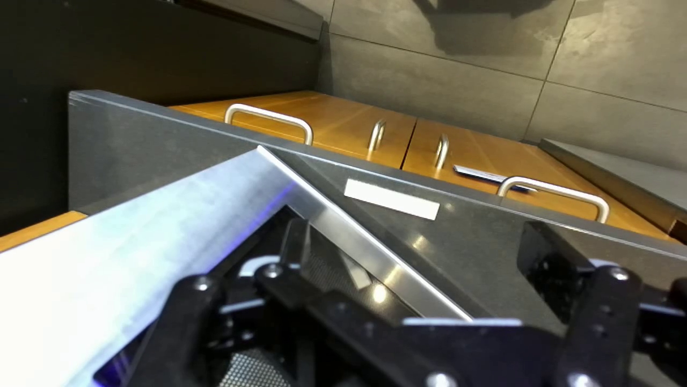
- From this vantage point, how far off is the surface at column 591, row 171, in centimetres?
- 69.1 cm
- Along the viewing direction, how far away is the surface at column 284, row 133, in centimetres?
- 51.5 cm
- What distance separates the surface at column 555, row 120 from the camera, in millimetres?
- 1068 mm
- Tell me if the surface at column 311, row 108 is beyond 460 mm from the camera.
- Yes
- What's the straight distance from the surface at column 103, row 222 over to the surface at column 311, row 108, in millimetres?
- 661 mm
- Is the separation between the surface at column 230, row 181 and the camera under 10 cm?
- No
